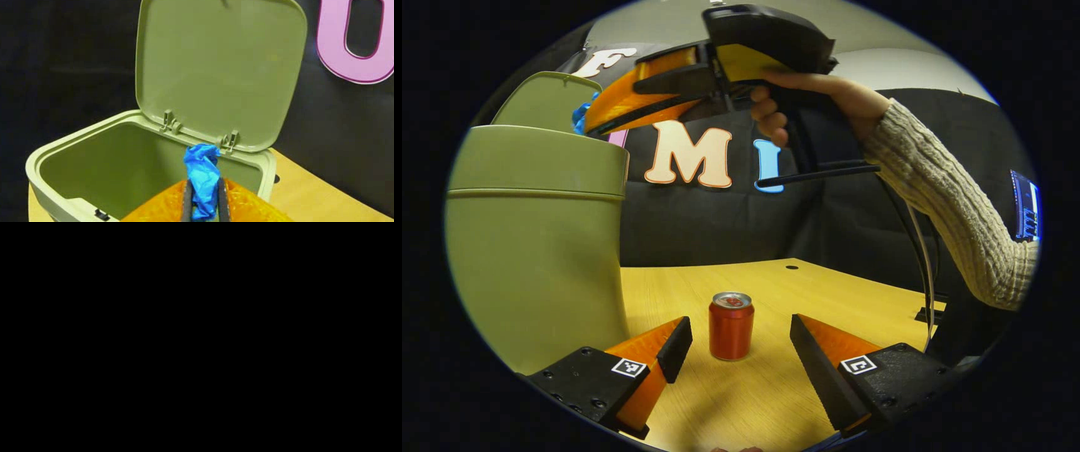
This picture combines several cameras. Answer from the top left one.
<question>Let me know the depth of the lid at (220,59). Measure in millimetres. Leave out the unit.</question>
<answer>240</answer>
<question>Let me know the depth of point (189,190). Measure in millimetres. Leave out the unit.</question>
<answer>130</answer>
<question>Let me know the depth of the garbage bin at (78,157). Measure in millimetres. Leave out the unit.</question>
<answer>236</answer>
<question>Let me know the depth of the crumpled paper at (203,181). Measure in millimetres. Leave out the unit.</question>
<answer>135</answer>
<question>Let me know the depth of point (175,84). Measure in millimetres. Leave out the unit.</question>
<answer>278</answer>
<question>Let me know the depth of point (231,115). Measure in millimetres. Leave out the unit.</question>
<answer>269</answer>
